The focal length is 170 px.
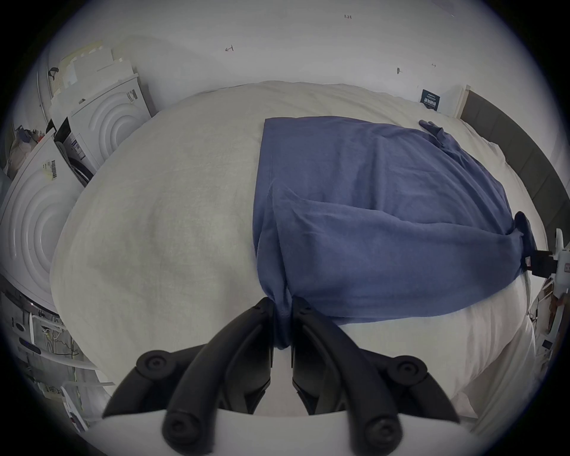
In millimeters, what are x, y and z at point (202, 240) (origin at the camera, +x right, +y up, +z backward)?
(-90, -13, -168)

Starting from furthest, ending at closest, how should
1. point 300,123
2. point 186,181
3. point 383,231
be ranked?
1. point 300,123
2. point 186,181
3. point 383,231

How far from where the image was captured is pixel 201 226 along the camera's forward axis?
178mm

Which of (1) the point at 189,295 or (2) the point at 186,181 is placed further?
(2) the point at 186,181

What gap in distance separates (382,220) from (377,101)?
24.55 inches

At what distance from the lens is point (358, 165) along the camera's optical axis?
0.715ft

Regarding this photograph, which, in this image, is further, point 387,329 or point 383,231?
point 383,231

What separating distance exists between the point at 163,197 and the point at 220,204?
0.108m

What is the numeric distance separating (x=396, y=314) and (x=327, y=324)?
0.093 m

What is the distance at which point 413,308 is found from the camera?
0.114m

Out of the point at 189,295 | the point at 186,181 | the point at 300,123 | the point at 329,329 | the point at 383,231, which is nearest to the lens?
the point at 329,329

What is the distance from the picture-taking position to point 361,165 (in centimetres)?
21.8

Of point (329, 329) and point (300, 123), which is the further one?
point (300, 123)

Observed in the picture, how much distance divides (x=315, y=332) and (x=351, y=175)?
199mm

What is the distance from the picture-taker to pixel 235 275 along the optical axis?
14.8 cm

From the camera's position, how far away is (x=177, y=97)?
733mm

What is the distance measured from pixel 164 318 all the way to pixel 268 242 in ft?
0.435

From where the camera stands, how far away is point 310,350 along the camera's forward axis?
64 mm

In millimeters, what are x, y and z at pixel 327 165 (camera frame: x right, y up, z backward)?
(58, 88, -219)

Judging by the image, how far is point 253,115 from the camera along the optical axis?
34.5cm

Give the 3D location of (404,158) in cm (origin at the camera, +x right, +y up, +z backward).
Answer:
(20.9, 12.3, -23.0)

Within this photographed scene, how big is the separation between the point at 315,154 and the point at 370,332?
234 millimetres

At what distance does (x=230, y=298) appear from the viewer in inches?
5.36
